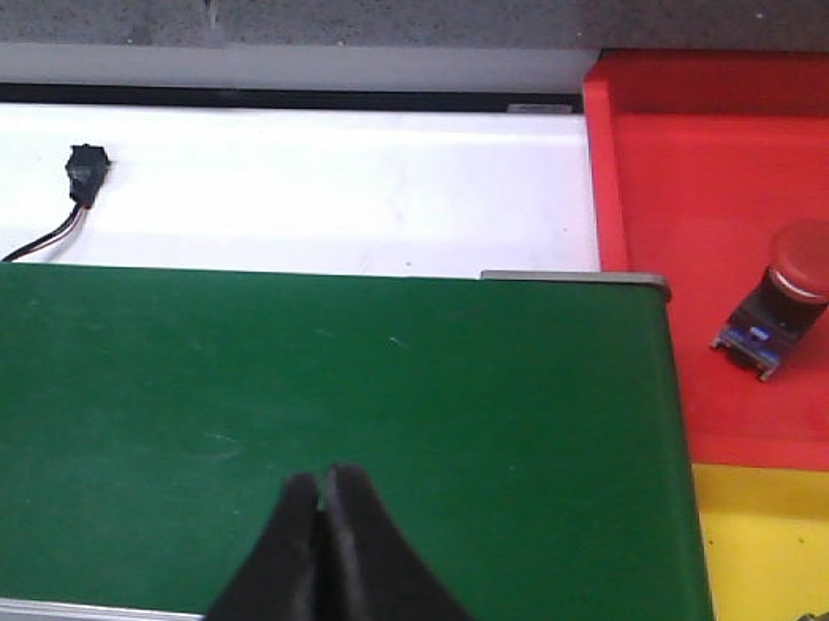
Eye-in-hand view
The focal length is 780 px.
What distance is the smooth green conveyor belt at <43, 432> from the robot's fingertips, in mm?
231 mm
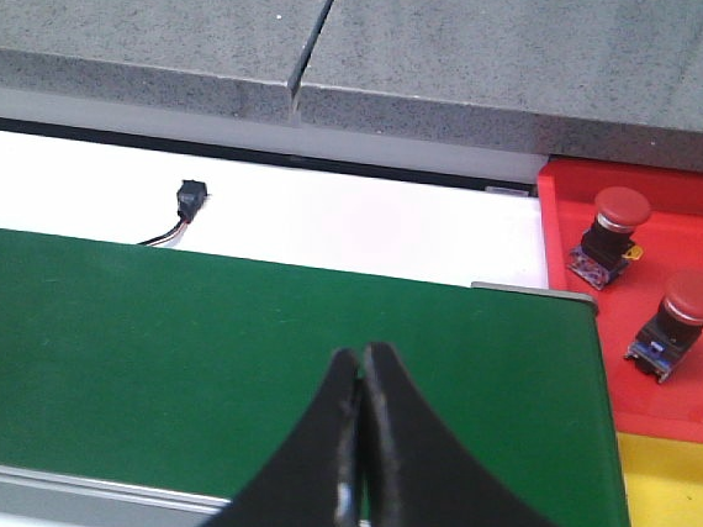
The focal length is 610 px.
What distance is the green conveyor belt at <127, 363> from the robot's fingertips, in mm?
259 mm
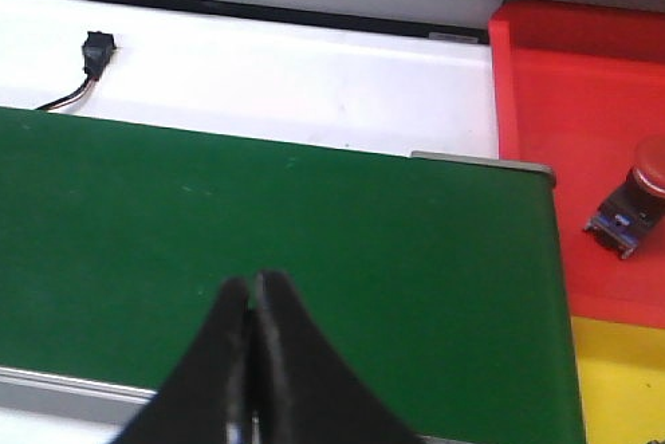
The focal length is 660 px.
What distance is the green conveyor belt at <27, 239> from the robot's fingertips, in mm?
254 mm
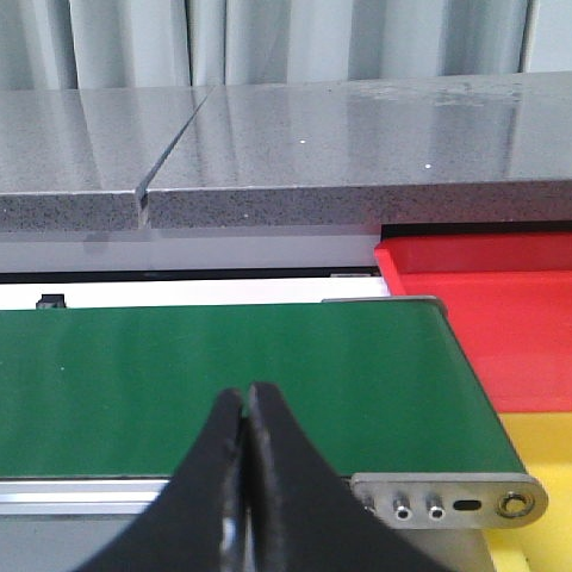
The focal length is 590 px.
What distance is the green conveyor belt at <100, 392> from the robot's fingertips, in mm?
211 mm
